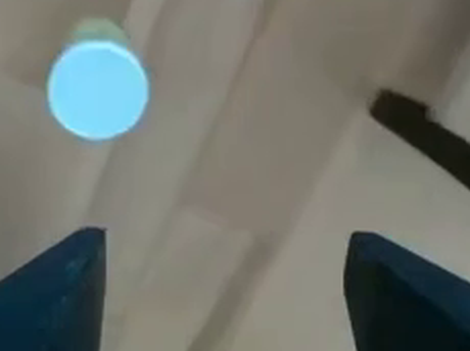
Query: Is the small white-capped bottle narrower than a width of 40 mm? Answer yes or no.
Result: Yes.
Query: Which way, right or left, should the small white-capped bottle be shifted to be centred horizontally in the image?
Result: Right.
